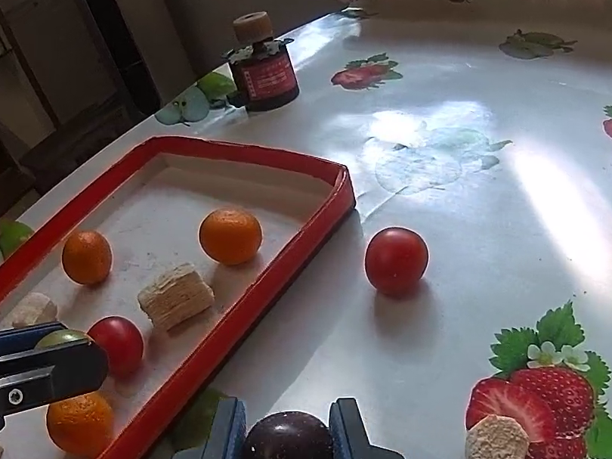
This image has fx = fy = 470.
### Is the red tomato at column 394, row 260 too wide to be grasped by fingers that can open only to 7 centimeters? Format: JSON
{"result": false}

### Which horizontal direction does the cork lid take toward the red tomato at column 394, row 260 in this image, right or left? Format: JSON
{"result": "right"}

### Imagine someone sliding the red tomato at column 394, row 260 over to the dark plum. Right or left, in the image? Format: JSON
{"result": "left"}

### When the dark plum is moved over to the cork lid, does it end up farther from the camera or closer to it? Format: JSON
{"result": "farther"}

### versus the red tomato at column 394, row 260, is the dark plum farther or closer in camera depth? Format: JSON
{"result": "closer"}

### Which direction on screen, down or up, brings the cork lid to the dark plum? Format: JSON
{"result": "down"}

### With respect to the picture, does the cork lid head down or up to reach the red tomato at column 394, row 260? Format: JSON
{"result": "down"}

